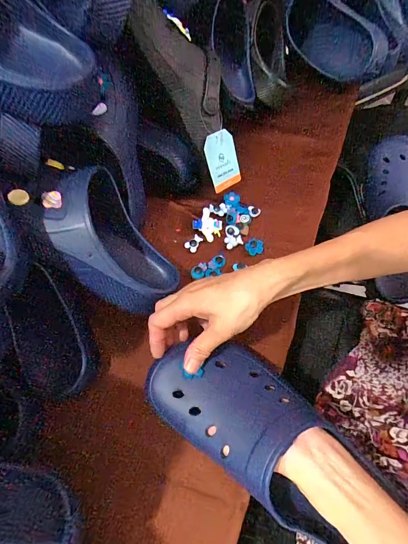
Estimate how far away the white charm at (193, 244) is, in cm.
45.2
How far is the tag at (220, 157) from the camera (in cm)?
44.7
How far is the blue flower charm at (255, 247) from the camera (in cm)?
44.1
